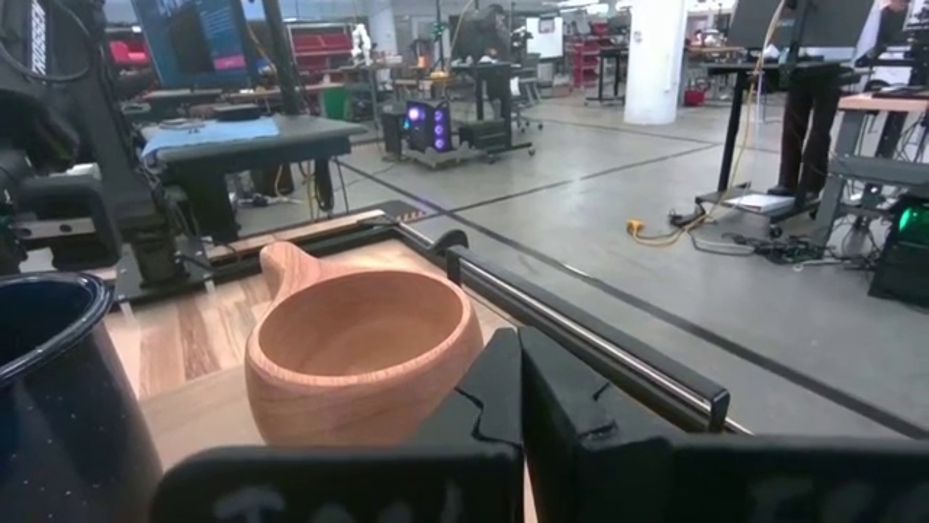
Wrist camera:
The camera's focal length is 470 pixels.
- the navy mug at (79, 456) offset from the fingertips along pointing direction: 21 mm
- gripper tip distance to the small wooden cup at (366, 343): 128 mm
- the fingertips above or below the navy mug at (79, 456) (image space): above
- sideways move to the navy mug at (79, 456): left by 134 mm
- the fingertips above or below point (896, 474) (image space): above
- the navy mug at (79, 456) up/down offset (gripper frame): down by 55 mm
